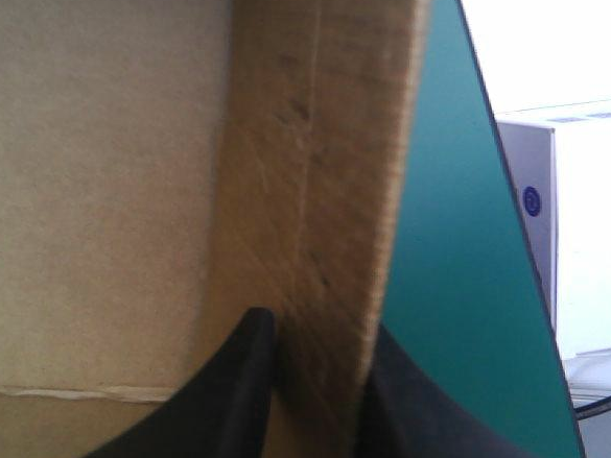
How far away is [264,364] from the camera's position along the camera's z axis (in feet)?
0.30

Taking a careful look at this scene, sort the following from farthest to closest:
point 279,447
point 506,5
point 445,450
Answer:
point 506,5 > point 279,447 > point 445,450

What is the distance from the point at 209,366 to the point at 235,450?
0.086 ft

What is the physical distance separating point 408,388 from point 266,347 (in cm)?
2.9

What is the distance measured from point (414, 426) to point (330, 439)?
1.33 inches

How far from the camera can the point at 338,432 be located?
0.10 m

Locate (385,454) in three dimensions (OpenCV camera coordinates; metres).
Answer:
(0.010, 0.029, 0.067)

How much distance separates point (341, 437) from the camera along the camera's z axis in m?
0.10

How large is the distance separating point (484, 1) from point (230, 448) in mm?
318

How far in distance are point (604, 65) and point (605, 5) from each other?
0.04 metres

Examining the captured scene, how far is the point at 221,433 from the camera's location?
7.2 centimetres

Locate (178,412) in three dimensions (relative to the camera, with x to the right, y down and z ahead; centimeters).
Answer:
(-1.9, 2.7, 7.7)

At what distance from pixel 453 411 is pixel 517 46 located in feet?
0.99

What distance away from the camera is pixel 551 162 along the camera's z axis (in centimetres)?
27.3

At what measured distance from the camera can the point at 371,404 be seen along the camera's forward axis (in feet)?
0.27

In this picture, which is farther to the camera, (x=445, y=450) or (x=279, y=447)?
(x=279, y=447)

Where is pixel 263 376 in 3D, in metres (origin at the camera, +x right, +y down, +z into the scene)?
(-0.007, 0.025, 0.089)

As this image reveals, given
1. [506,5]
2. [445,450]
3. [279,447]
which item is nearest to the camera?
[445,450]

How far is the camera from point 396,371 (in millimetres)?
91

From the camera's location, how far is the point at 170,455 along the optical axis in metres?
0.07

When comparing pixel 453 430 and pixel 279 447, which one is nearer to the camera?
pixel 453 430

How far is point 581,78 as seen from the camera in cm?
33.2
